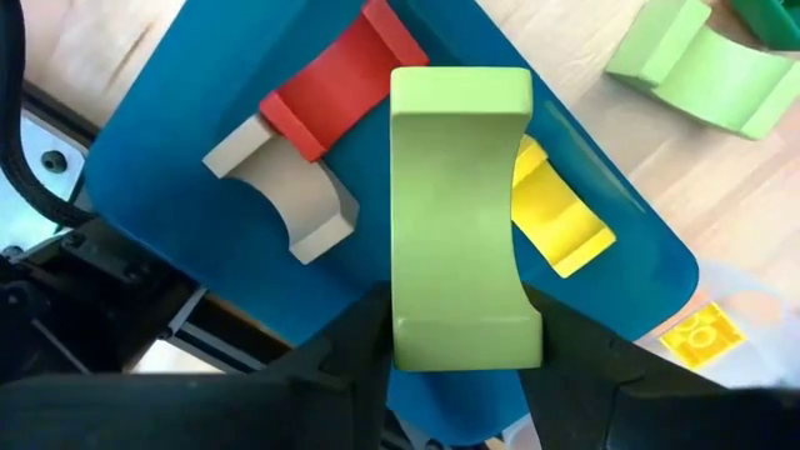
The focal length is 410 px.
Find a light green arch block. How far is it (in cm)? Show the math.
Location: (456, 225)
Edges: (458, 68), (468, 371)
Apparent size = √((468 − 458)² + (371 − 68)²) = 303 px
True size ≈ 6.0 cm
Depth = focal length × true size ÷ apparent size = 410 × 6.0 ÷ 303 = 8.1 cm
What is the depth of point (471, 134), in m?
0.08
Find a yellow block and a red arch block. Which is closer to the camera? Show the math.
Yellow block: pixel (558, 214), depth ≈ 17.8 cm
Red arch block: pixel (338, 86), depth ≈ 15.5 cm
Comparison: 15.5 < 17.8
Closer to the camera: red arch block
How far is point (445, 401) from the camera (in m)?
0.19
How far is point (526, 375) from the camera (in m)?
0.09
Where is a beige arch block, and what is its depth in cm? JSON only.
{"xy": [288, 194], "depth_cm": 17.5}
